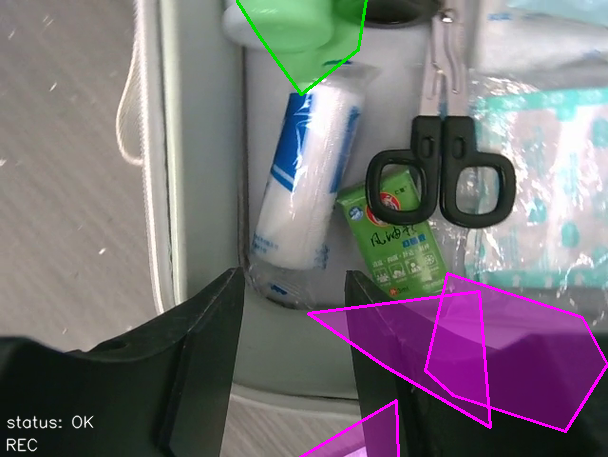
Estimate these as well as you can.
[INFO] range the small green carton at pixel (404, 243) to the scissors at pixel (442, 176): 3.4cm.
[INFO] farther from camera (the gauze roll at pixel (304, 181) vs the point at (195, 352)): The gauze roll at pixel (304, 181).
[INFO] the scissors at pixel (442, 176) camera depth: 16.3cm.
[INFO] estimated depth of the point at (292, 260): 16.1cm.
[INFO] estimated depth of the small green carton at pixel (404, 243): 17.4cm.
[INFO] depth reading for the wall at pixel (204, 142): 14.7cm.
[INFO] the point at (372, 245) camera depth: 17.6cm.
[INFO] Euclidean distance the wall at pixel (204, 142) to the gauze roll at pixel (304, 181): 4.3cm.
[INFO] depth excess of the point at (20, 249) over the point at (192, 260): 8.9cm.
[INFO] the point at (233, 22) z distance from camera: 15.4cm.
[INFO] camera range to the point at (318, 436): 22.5cm.
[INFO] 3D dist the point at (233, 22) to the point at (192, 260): 10.0cm.
